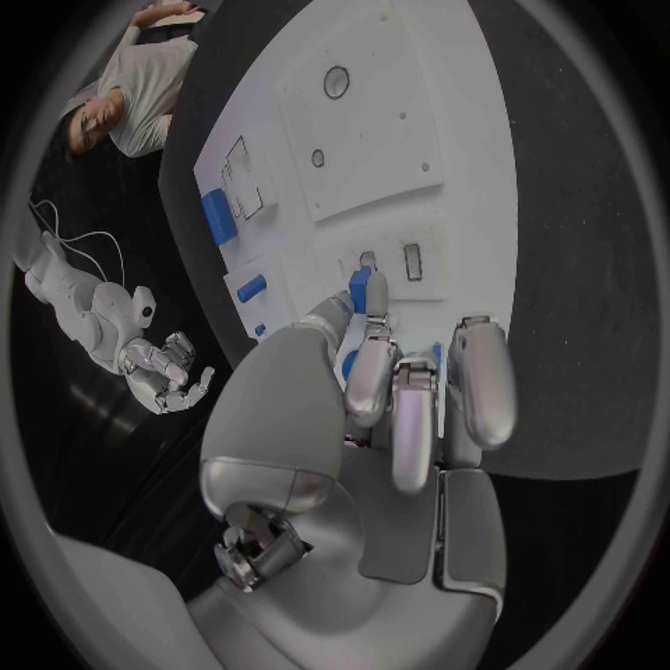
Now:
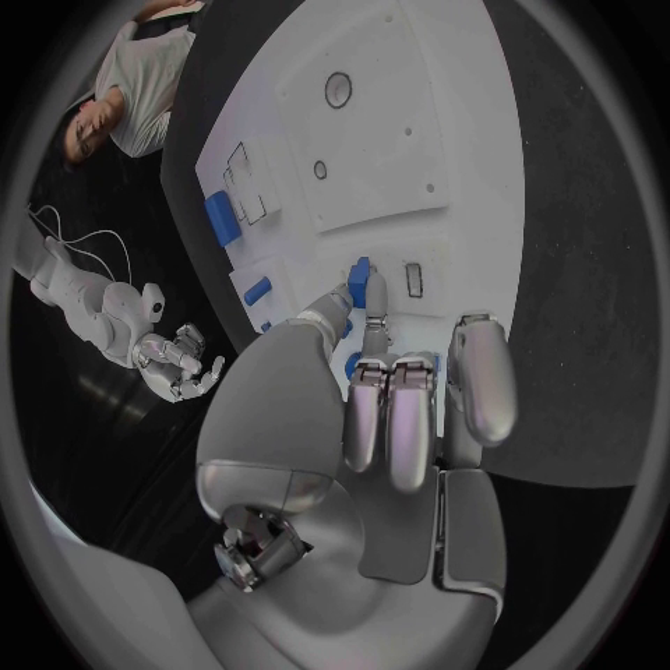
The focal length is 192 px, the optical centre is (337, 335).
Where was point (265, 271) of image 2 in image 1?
[260, 268]
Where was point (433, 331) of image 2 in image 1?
[434, 317]
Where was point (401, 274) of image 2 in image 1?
[399, 257]
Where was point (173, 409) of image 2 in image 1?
[161, 421]
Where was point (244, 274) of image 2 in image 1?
[239, 274]
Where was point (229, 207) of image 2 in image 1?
[226, 205]
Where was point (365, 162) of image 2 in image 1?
[362, 147]
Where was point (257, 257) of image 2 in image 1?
[252, 256]
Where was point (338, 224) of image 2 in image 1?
[335, 210]
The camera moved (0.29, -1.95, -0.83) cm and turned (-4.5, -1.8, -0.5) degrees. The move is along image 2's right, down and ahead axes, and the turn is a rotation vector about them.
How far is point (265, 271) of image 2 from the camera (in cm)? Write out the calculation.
Match in image 1: (260, 268)
Lens distortion: too large to triangulate
Depth ≈ 22.1 cm
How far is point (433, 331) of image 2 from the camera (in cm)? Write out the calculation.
Match in image 1: (434, 317)
Lens distortion: too large to triangulate
Depth ≈ 15.0 cm
